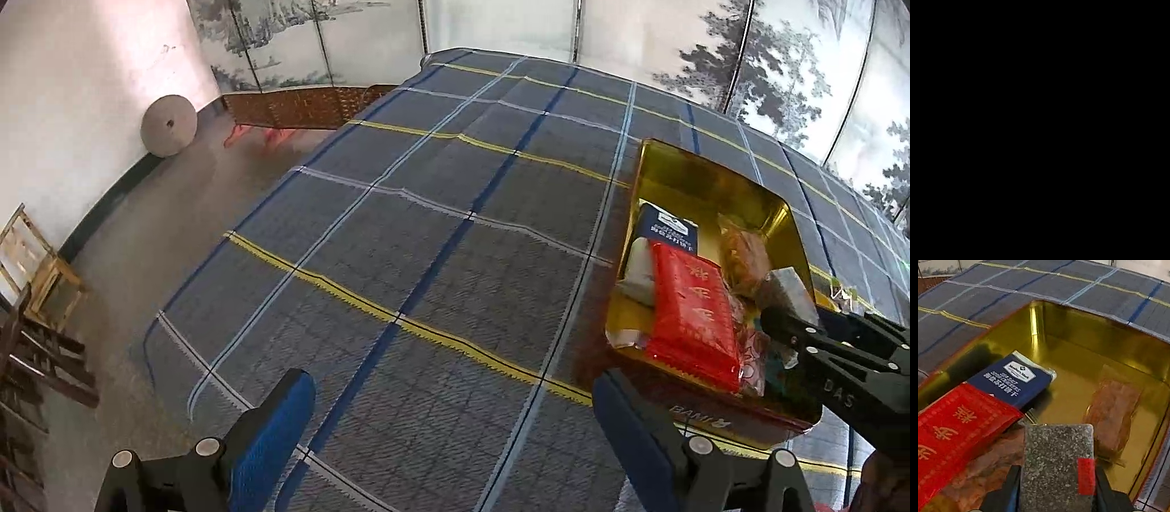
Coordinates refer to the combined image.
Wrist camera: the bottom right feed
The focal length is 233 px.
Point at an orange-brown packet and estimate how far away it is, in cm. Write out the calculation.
Pixel: (1113, 413)
Edges: (1086, 412), (1131, 424)
Apparent span = √((1131 - 1086)² + (424 - 412)²) = 47 px
Physical span ≈ 3.7 cm
Depth = focal length · physical span / apparent span = 233 · 3.7 / 47 = 18.3 cm
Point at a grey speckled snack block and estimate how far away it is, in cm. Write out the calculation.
Pixel: (1058, 470)
Edges: (1020, 487), (1096, 485)
Apparent span = √((1096 - 1020)² + (487 - 485)²) = 76 px
Physical span ≈ 3.3 cm
Depth = focal length · physical span / apparent span = 233 · 3.3 / 76 = 10.1 cm
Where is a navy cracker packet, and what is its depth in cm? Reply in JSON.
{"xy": [1011, 381], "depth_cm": 19.8}
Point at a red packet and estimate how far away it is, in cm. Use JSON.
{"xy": [939, 447], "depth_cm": 12.9}
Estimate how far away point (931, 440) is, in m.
0.131
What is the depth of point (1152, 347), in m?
0.201
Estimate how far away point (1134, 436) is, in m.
0.191
